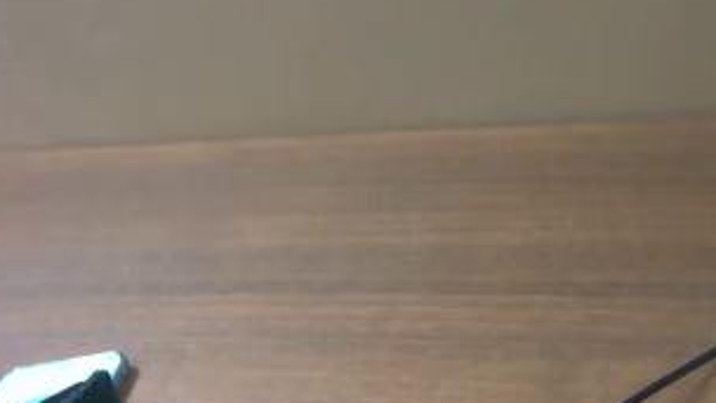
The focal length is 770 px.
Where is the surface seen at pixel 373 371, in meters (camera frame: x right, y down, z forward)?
(0.009, 0.084, 0.394)

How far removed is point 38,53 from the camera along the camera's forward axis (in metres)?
0.732

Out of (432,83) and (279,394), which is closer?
(279,394)

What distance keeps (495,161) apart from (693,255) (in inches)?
7.32

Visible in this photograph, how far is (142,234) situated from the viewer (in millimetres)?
581

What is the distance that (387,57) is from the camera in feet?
2.072

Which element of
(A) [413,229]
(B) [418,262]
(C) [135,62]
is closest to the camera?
(B) [418,262]

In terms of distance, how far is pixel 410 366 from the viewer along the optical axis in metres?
0.391

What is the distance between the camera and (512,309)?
411mm

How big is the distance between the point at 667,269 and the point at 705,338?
0.061 meters

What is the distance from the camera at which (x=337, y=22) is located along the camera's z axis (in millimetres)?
628

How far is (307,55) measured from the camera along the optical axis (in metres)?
0.652

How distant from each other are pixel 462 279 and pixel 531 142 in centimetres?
18.1

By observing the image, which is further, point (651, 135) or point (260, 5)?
point (260, 5)

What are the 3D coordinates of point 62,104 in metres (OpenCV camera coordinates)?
(-0.268, -0.091, 0.755)

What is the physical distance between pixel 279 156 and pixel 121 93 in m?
0.174

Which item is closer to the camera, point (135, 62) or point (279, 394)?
point (279, 394)

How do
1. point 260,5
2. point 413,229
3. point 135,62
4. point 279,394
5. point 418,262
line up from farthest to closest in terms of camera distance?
1. point 135,62
2. point 260,5
3. point 413,229
4. point 418,262
5. point 279,394

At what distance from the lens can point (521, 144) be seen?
1.911 ft

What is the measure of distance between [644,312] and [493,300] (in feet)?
0.269

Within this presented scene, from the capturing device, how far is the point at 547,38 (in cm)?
58.1

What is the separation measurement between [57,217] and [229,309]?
0.230 m

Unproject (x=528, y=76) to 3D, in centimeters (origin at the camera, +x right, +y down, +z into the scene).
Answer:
(13.9, -10.1, 60.2)
